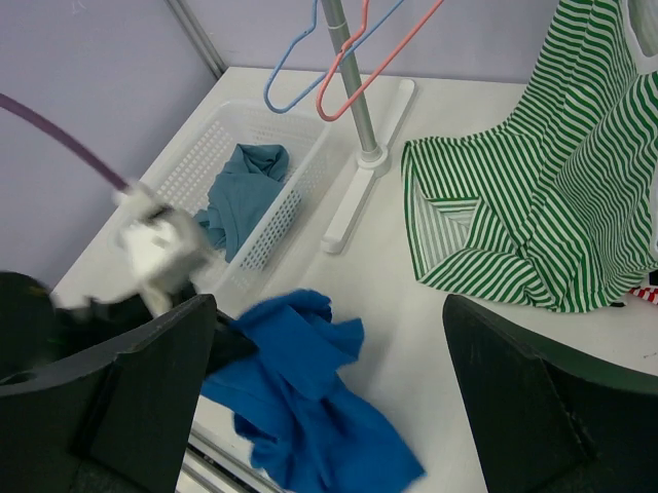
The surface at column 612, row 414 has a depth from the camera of 0.061 m.
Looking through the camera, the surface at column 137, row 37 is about 0.831 m away.
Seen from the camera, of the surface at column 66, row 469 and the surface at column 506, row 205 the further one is the surface at column 506, row 205.
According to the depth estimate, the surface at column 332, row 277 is 0.598 m from the camera.
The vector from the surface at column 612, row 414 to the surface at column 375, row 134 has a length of 0.686 m.
